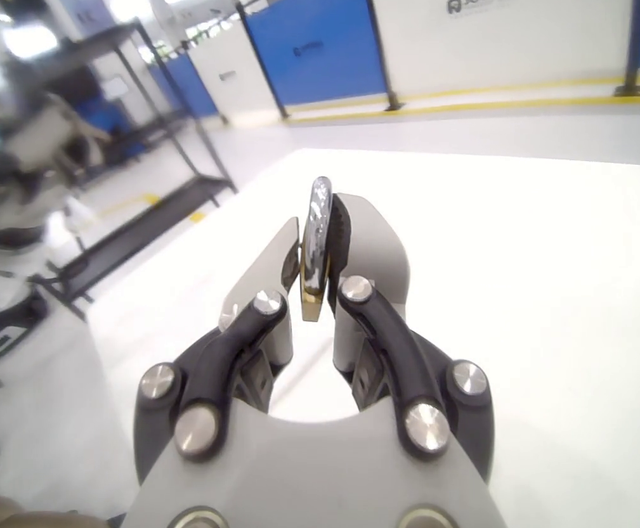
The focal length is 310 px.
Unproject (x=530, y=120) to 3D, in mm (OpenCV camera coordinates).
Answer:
(1096, -738, 1436)

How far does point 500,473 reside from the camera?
0.698ft

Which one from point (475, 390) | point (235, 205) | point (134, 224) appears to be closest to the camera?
point (475, 390)

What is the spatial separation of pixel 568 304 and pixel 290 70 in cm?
292.3

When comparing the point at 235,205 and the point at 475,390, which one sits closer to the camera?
the point at 475,390

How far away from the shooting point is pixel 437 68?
183.6cm

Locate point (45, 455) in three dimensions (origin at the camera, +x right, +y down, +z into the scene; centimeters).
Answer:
(-93.0, 65.7, 104.2)

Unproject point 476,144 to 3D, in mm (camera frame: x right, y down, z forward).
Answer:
(819, -619, 1493)

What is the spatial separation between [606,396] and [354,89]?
8.554ft

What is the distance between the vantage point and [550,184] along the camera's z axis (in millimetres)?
359

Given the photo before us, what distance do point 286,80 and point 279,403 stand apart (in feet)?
9.831

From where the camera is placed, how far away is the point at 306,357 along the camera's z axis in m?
0.331

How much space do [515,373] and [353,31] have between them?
8.035ft

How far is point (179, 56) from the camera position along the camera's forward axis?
3.219 meters

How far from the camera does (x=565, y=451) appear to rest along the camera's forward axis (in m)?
0.204

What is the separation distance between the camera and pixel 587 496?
18.5cm

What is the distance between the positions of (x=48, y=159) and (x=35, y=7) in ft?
14.060

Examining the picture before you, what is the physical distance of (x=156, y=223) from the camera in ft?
4.024

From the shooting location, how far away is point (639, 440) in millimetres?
189

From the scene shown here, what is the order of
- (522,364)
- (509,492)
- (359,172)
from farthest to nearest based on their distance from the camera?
(359,172) > (522,364) > (509,492)

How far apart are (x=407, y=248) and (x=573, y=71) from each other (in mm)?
1931

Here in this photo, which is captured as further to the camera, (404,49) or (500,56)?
(404,49)

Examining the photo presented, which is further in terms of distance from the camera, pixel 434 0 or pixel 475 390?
pixel 434 0
